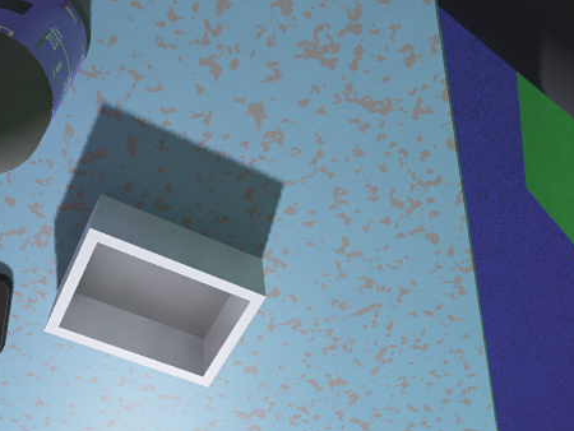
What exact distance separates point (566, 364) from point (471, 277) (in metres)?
1.259

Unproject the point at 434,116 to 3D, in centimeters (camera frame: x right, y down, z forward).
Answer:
(8.8, -5.9, 41.3)

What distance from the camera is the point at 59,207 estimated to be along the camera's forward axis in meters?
0.419

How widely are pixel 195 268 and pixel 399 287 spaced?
0.153m

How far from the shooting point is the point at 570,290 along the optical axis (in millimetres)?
1476

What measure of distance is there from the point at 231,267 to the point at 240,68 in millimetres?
123

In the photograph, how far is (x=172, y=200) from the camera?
1.392ft

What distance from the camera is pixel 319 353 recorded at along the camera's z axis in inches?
19.64

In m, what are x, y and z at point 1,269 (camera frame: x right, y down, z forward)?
(-0.190, 0.036, 0.438)

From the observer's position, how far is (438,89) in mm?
404

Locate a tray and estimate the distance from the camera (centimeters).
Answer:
(154,296), 45.6 centimeters

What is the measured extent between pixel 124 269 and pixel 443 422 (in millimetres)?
288

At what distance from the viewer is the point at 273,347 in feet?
1.614

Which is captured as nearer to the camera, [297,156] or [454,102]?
[297,156]

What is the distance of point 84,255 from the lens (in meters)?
0.389

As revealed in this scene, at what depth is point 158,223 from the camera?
42.3 cm

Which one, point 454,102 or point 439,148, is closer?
point 439,148

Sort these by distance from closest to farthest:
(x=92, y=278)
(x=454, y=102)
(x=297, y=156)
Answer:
1. (x=297, y=156)
2. (x=92, y=278)
3. (x=454, y=102)
